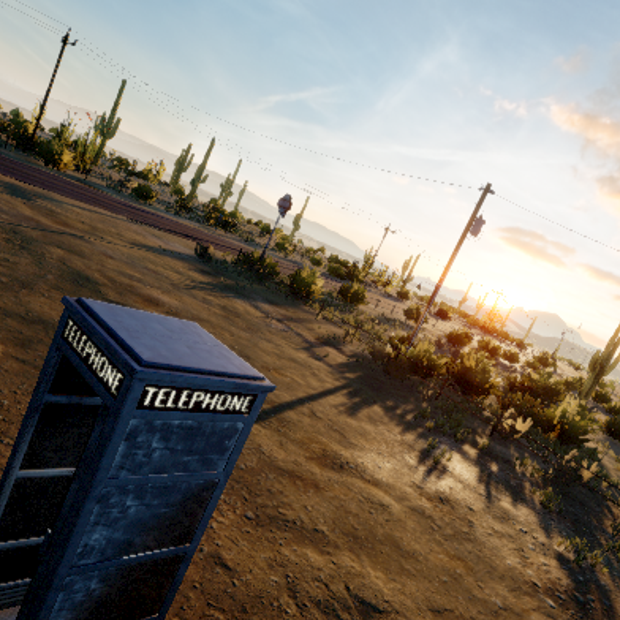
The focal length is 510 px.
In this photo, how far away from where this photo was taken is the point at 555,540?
34.3ft

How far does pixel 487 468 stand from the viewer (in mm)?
13259

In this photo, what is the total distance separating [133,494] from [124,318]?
1072 mm

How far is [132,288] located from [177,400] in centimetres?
1267

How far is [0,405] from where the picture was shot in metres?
6.75

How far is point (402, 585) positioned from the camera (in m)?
6.56

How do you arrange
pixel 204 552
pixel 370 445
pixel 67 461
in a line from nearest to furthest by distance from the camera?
pixel 67 461
pixel 204 552
pixel 370 445

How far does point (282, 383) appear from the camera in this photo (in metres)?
12.7

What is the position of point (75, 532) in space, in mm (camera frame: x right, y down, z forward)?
(-1285, 1232, 2763)

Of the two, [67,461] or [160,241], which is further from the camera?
[160,241]

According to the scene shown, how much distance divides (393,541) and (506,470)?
7764 mm

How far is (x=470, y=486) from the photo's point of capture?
1142 cm

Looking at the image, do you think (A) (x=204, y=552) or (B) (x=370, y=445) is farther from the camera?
(B) (x=370, y=445)

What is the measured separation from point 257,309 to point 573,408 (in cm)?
1398

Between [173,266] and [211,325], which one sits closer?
[211,325]

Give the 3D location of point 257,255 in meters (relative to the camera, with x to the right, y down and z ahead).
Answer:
(-3.02, -3.05, 30.13)

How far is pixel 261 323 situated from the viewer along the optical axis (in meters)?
18.1

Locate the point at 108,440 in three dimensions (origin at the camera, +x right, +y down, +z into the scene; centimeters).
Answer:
(-106, 70, 268)

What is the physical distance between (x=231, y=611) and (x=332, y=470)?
14.5 feet

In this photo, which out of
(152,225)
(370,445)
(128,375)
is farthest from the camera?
(152,225)

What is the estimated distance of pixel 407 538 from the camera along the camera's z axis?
789 centimetres

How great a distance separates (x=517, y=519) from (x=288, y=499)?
6138mm

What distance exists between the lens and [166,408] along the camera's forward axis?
286 cm
